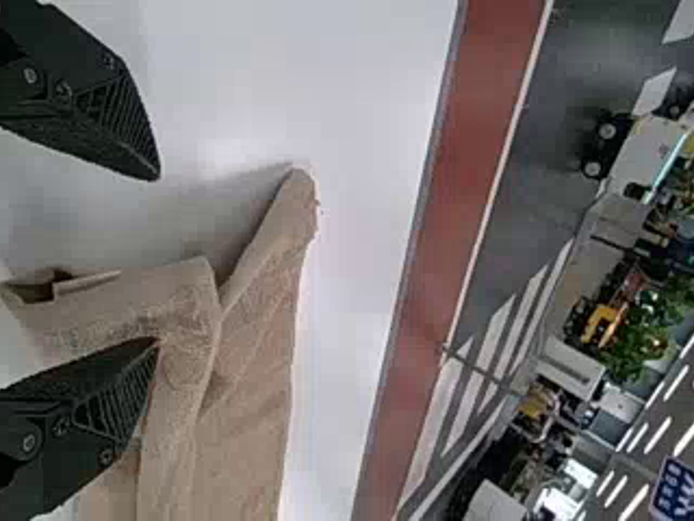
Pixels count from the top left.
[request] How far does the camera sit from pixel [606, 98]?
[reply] 14.4 feet
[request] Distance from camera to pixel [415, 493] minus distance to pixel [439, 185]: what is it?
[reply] 9.8 feet
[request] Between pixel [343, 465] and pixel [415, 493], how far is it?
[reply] 17.5 feet
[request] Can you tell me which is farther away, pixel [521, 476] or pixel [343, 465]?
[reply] pixel [521, 476]
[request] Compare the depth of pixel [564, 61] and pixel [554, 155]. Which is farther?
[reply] pixel [554, 155]
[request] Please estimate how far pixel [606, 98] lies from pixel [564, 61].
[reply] 5.4 feet
